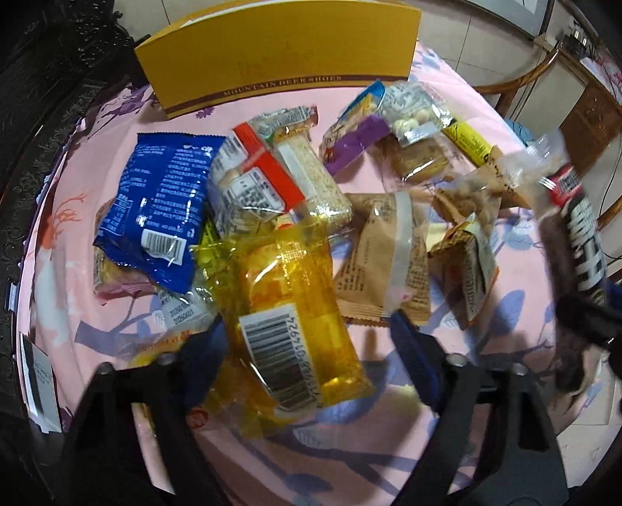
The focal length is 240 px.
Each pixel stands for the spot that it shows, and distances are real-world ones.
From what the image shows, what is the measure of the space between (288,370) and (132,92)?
59.9cm

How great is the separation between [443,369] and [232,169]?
0.131 meters

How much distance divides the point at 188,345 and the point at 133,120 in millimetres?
398

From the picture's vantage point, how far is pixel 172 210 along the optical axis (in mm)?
133

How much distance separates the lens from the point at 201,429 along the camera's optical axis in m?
0.115

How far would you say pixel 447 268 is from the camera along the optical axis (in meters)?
0.151

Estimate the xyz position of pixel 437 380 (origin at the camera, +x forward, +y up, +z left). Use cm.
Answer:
(6.4, -4.5, -4.3)

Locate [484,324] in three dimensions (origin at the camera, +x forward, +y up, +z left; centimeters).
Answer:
(13.6, -5.6, -12.8)

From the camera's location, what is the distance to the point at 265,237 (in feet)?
0.355

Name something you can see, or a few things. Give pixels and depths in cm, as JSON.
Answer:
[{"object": "blue pack", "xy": [156, 202], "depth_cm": 13.0}, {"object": "yellow pack", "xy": [296, 311], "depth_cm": 9.9}]

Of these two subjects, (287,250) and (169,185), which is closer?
(287,250)

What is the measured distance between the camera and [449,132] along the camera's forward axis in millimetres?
202

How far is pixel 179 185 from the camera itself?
137mm

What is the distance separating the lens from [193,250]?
5.17 inches

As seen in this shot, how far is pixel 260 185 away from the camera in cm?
11.1

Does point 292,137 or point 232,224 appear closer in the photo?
point 232,224

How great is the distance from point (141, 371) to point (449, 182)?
0.245 meters

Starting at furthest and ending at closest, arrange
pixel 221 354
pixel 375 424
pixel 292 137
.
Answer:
1. pixel 292 137
2. pixel 375 424
3. pixel 221 354
